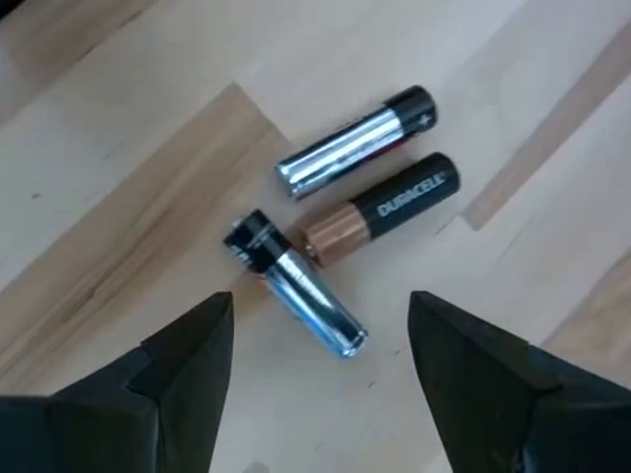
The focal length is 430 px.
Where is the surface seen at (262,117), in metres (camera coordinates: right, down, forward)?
(-0.016, -0.036, 0.126)

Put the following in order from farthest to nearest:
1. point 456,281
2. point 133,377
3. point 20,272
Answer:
point 456,281 > point 20,272 > point 133,377

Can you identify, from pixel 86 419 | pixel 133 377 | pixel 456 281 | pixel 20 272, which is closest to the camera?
pixel 86 419

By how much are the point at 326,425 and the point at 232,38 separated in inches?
4.73

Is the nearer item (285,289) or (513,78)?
(285,289)

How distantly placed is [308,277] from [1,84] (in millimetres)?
100

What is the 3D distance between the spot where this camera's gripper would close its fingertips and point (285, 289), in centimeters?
1.3

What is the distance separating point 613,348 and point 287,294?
118mm

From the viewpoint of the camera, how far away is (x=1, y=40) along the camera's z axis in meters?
0.110

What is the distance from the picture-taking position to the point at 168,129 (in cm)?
12.0

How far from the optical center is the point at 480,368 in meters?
0.075

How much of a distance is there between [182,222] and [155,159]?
0.77 inches

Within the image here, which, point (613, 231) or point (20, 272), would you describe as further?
point (613, 231)

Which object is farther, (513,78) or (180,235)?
(513,78)

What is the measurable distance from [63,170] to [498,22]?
0.144 metres

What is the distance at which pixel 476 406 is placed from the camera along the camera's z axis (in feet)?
0.251

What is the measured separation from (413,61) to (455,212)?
50mm

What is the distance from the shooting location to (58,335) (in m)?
0.113

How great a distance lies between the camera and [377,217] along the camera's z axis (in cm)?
12.4

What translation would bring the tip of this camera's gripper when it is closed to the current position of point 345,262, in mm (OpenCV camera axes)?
(8, -11, 22)

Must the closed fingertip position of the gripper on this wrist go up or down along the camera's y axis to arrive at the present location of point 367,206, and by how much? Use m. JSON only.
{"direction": "up", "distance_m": 0.028}

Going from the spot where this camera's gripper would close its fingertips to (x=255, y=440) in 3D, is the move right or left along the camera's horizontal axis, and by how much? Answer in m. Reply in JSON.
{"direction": "left", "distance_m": 0.019}

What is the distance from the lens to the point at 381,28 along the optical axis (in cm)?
13.5

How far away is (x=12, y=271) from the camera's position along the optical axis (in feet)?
0.361

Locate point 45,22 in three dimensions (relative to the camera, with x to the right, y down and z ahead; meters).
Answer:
(-0.076, -0.060, 0.112)

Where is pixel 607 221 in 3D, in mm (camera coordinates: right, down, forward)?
(100, -5, 153)

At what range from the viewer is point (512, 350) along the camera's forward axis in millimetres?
74
